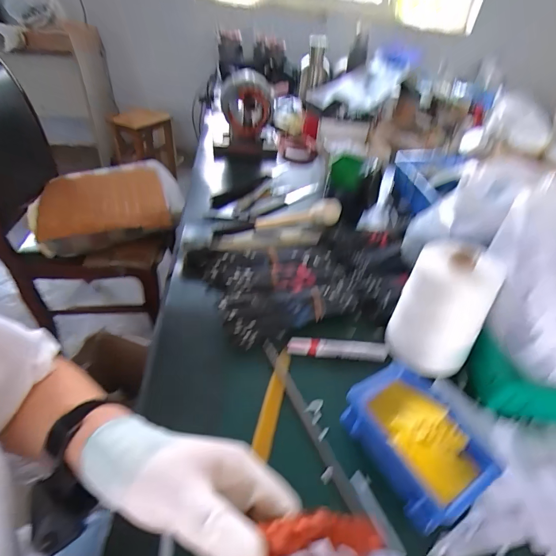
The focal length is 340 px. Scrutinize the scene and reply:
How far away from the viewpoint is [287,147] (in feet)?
3.583

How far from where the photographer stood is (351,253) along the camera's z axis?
64.4cm

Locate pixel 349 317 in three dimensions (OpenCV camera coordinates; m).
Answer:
(0.113, 0.063, 0.543)

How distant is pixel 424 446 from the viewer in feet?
1.219

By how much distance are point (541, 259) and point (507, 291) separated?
0.050 meters

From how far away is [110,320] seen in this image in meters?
1.232

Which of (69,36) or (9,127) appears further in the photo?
(69,36)

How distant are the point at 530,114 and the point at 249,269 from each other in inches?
51.20

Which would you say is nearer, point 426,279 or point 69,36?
point 426,279

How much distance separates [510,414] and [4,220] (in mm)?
1314

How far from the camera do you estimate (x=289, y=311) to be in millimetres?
523

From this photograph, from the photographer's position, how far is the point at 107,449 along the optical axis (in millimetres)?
238

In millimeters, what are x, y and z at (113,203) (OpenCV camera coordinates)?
(-533, -243, 1110)

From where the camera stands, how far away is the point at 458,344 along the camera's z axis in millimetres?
458

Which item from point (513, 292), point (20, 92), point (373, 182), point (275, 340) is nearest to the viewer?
point (513, 292)

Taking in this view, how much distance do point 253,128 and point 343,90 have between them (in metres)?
0.503

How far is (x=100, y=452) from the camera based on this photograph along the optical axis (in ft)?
0.785

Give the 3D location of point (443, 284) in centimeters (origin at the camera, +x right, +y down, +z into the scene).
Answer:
(21.0, 0.8, 43.3)

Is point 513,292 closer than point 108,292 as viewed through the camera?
Yes

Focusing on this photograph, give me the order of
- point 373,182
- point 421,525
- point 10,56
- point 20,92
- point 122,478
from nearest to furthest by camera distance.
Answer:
point 122,478 < point 421,525 < point 373,182 < point 20,92 < point 10,56

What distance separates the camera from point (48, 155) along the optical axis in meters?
1.480

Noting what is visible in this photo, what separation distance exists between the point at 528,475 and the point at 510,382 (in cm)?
10.1

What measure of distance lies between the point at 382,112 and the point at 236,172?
0.619 m
